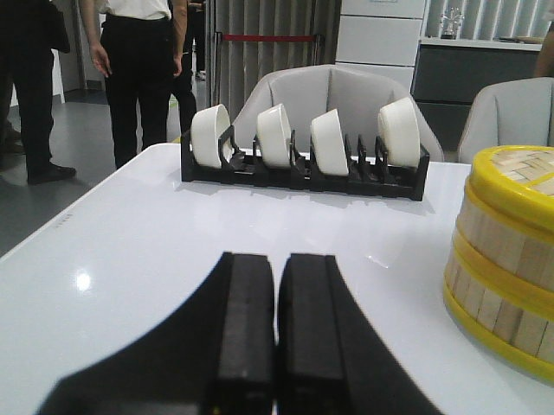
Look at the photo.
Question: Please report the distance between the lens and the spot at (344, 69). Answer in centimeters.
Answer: 106 centimeters

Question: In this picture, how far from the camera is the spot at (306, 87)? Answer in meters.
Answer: 1.05 meters

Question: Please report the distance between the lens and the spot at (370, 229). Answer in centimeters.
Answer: 60 centimeters

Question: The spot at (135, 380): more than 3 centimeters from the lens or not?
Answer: yep

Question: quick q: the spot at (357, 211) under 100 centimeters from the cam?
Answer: yep

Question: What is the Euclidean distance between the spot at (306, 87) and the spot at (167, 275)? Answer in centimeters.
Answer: 70 centimeters

